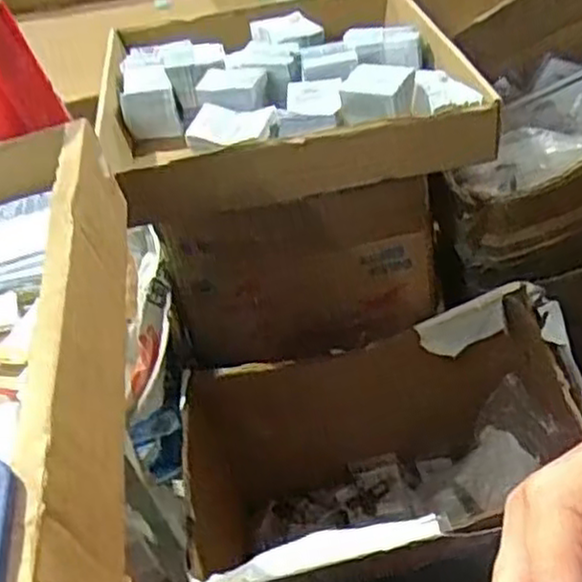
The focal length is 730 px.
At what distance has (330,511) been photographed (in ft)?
3.19

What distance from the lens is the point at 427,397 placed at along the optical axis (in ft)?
2.98

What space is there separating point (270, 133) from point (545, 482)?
1.589ft

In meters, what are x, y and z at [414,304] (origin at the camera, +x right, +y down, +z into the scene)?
(0.150, 0.017, 0.881)

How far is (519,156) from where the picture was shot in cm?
84.0

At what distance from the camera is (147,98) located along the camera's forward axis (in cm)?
77.3

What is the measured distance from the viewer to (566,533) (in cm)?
24.2

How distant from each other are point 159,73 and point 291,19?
7.85 inches

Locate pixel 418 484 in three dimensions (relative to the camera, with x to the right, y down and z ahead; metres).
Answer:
(0.170, 0.258, 0.945)

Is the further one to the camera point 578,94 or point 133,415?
point 578,94

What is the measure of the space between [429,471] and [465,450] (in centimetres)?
6.4

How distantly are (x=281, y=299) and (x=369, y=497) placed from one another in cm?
32.0

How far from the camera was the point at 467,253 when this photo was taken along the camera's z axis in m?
0.85

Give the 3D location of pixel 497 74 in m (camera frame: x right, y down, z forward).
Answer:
(0.270, -0.283, 0.958)

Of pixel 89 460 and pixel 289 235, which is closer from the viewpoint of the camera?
pixel 89 460

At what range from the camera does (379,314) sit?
2.855 feet

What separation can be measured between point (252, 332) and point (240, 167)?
0.867 feet

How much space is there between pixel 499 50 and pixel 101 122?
0.49 meters

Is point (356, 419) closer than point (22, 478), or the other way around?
point (22, 478)

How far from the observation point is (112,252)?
0.36m

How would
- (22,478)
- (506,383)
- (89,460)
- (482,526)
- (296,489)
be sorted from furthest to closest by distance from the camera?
(296,489) > (506,383) > (482,526) > (89,460) > (22,478)

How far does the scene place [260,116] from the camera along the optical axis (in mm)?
689

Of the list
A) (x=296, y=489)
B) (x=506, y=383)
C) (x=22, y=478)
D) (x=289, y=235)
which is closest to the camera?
(x=22, y=478)
